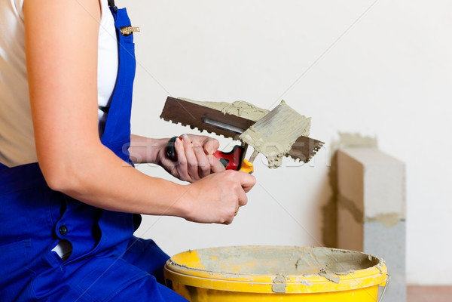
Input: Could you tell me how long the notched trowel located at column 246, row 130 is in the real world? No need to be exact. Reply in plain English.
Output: The longest measurement of the notched trowel located at column 246, row 130 is around 28 cm.
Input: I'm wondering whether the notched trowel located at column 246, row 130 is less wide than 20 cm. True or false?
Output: true
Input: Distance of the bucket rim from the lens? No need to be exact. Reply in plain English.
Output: The scene depth at the bucket rim is 109 cm.
